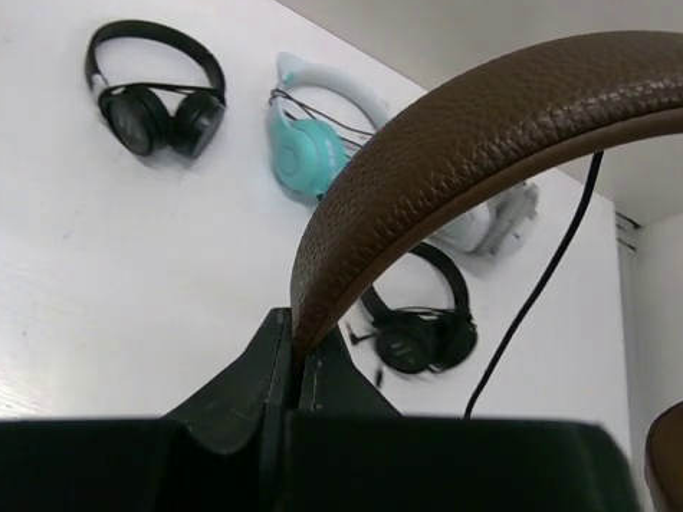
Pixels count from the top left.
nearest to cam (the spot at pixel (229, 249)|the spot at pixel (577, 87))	the spot at pixel (577, 87)
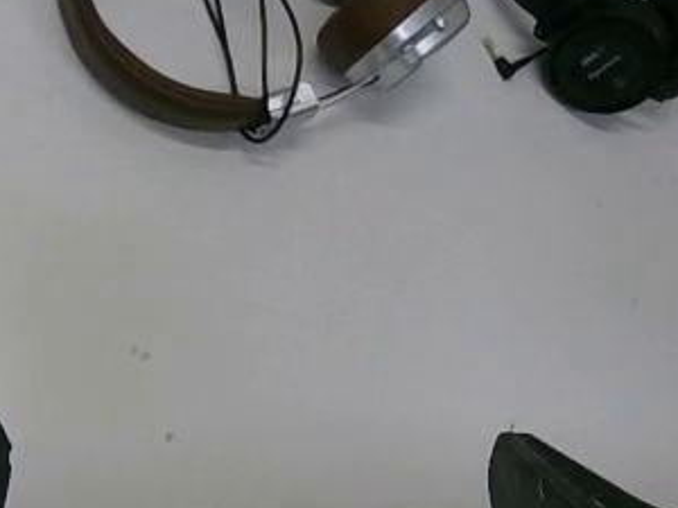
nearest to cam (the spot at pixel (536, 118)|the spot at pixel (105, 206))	the spot at pixel (105, 206)
